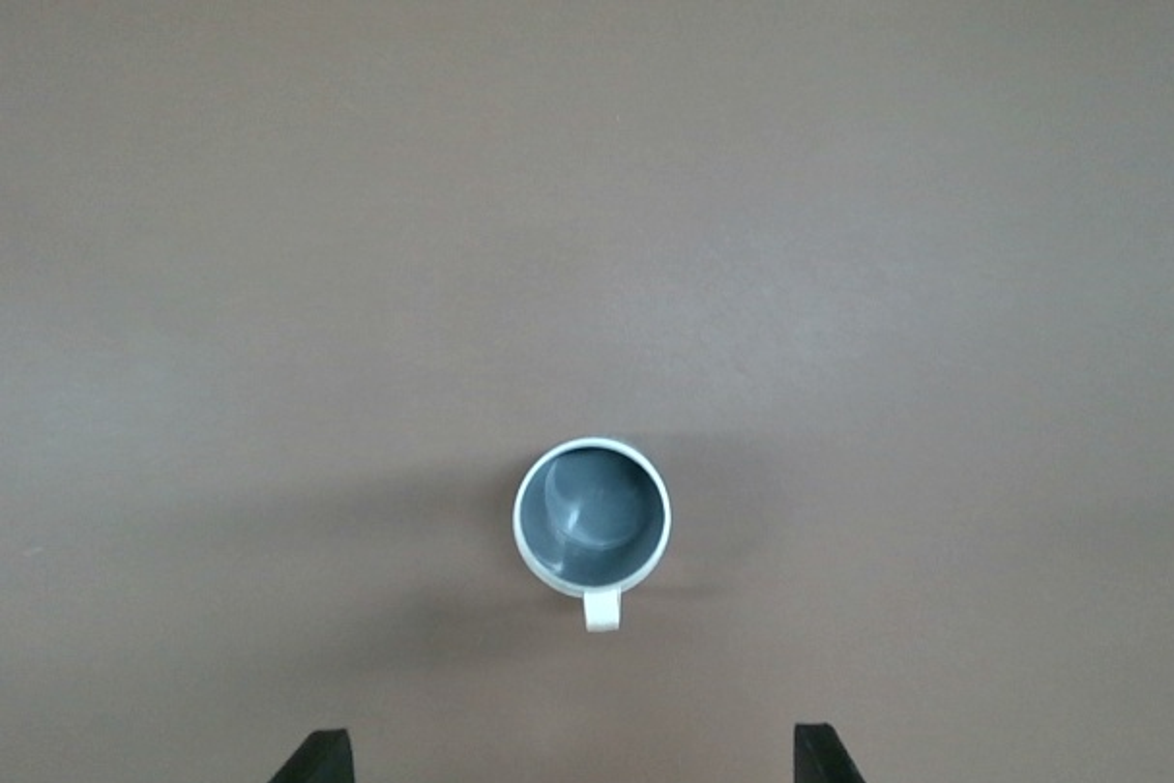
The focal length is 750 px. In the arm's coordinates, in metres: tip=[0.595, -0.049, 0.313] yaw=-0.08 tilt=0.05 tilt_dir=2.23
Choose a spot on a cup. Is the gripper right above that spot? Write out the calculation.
Cup: pixel (590, 517)
Going straight down, the gripper lands at: (620, 524)
Gap right in the picture ≈ -0.018 m
Gap up in the picture ≈ 0.005 m
Picture right, in the arm's axes = (cos(yaw), sin(yaw)) = (cos(-0.08), sin(-0.08)) = (0.997, -0.080)
Picture up, in the arm's axes = (-sin(yaw), cos(yaw)) = (0.080, 0.997)
Move = gap right × picture right + gap up × picture up = -0.018 × (0.997, -0.080) + 0.005 × (0.080, 0.997) = (-0.018, 0.006) m
New position = tip + move = (0.595, -0.049) + (-0.018, 0.006) = (0.577, -0.043) m
Distance to move = √((-0.018)² + 0.006²) = 0.019 m
Lined up (within 0.02 m)? 0.019 < 0.02, so yes
